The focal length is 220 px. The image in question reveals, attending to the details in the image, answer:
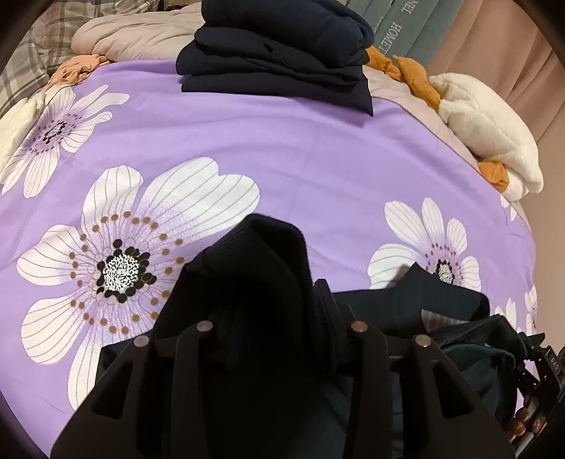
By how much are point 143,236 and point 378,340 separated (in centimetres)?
16.6

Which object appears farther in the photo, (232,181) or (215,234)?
(232,181)

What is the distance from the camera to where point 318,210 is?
0.20 meters

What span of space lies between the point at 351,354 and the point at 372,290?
0.12 m

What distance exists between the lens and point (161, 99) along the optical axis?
224mm

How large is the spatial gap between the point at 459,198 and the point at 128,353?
485mm

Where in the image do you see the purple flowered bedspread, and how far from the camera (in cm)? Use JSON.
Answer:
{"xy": [283, 148], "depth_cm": 22.8}

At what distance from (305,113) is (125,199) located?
0.25 m

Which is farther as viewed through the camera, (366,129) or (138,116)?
(366,129)

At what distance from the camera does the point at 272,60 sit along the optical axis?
233mm

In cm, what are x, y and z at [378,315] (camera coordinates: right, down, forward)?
(7.8, 6.9, 15.9)

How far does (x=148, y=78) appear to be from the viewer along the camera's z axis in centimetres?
24.4

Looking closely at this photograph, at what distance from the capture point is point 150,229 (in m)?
0.15

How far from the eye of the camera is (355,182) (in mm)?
236

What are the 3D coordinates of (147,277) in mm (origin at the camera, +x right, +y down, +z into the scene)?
(-99, 33, 134)

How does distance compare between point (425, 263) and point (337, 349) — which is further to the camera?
point (425, 263)

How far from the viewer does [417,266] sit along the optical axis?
0.18 meters

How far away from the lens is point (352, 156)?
0.852 ft
